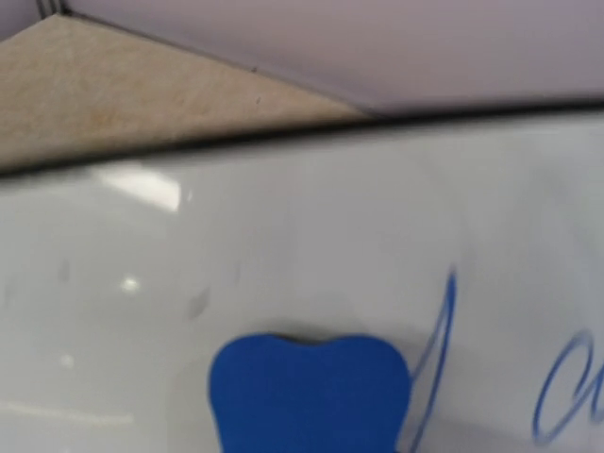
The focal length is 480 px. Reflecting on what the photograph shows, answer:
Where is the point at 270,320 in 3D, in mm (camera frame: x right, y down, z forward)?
(-6, 21, 108)

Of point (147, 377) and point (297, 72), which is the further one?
point (297, 72)

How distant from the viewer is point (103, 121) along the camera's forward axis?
487mm

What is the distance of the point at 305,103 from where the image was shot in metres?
0.514

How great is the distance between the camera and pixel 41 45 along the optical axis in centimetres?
60.3

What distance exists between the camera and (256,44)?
1.856 ft

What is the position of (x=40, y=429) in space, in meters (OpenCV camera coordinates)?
(-0.061, 0.048, 0.101)

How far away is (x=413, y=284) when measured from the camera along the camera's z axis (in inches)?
4.46

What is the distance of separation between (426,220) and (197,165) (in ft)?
0.177

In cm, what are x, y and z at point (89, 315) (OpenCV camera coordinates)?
(-4.7, 2.0, 10.3)

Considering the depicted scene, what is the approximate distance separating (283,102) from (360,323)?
17.05 inches

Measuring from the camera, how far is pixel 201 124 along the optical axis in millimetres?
486

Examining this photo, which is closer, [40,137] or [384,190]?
[384,190]

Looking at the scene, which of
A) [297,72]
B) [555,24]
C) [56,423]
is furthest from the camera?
[297,72]

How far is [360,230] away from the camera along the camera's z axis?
0.110 meters

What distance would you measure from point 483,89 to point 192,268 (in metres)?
0.434

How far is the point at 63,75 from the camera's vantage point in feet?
1.808

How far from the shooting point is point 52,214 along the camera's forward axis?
0.331 feet

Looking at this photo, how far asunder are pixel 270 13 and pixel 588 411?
51.4cm

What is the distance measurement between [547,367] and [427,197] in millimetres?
61

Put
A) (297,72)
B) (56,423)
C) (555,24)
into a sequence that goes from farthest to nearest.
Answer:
(297,72) → (555,24) → (56,423)

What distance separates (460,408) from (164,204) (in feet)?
0.294
